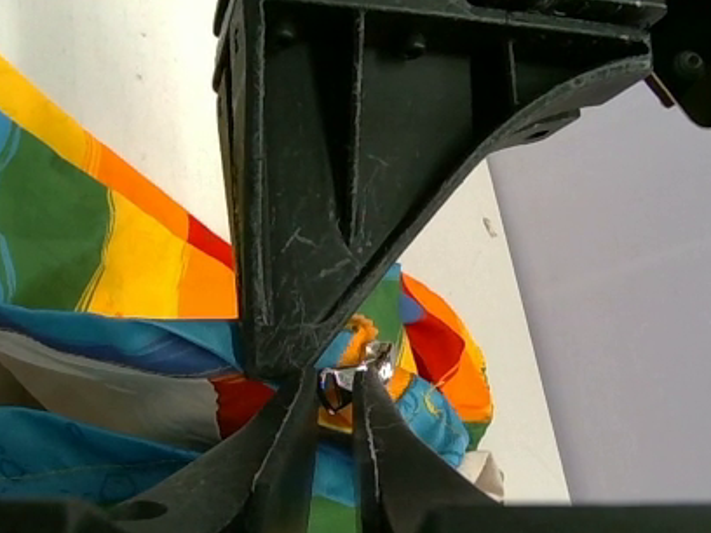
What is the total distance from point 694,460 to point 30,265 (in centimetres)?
66.8

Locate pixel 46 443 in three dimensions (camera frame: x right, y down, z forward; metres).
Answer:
(-0.083, 0.048, 0.180)

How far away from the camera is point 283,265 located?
0.147 metres

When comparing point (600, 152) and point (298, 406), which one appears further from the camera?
point (600, 152)

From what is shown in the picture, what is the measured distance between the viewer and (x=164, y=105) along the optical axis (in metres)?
0.419

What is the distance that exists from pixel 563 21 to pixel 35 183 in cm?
20.9

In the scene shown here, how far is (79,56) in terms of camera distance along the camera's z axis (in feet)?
1.226

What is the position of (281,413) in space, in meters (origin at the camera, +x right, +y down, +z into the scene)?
(-0.014, 0.028, 0.126)

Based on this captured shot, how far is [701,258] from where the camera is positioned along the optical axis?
28.64 inches

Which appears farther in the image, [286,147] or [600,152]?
[600,152]

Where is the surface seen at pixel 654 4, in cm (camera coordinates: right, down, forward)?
(7.0, -6.1, 16.2)

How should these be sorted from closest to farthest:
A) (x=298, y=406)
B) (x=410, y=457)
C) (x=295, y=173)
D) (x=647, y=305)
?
(x=410, y=457), (x=298, y=406), (x=295, y=173), (x=647, y=305)

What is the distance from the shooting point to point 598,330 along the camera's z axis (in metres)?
0.780

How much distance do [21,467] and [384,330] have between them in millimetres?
290

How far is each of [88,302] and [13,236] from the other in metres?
0.042

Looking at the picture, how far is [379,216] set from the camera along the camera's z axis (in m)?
0.155

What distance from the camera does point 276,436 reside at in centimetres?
11.8

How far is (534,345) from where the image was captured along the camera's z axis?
0.823 metres

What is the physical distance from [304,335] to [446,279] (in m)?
0.534

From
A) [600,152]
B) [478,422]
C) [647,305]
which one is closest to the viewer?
[478,422]

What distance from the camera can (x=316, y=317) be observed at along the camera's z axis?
5.85 inches

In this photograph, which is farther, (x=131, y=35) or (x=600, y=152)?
(x=600, y=152)

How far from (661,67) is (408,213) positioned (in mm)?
100
